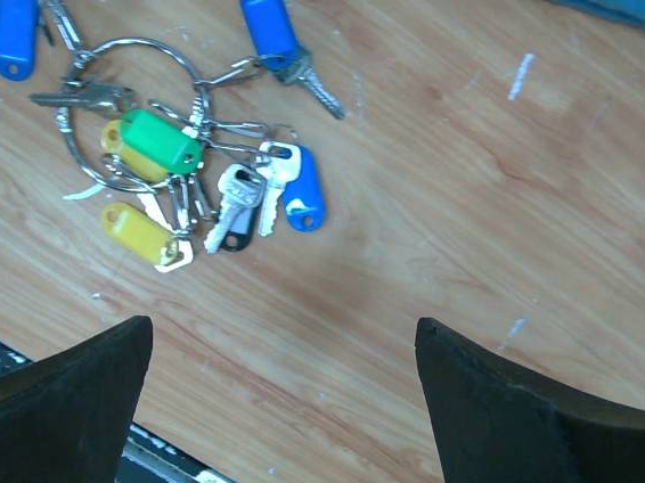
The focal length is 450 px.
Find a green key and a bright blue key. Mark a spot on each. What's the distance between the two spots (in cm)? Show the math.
Green key: at (146, 131), depth ≈ 23.9 cm
Bright blue key: at (302, 198), depth ≈ 24.5 cm
Difference in the image plane ≈ 9.2 cm
Depth difference = 24.5 − 23.9 = 0.6 cm
Distance = √(difference in the image plane² + depth difference²) = √(9.2² + 0.6²) = 9.2 cm
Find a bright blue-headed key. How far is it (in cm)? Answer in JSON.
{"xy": [16, 29], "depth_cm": 23.7}
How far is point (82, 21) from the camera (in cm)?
24.0
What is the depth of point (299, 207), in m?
0.246
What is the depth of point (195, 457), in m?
0.278
